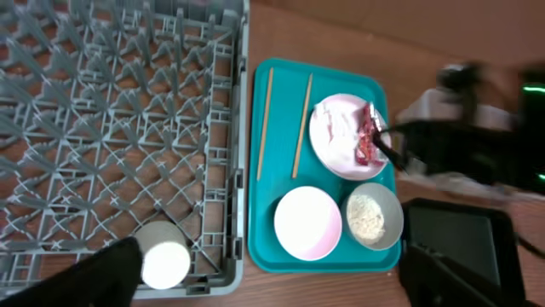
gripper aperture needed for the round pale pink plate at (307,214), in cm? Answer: About 11.9 cm across.
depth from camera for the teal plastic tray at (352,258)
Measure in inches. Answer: 20.2 in or so.
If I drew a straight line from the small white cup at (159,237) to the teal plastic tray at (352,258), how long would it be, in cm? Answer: Best guess: 34.9 cm.
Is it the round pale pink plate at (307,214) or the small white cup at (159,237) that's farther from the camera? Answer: That's the round pale pink plate.
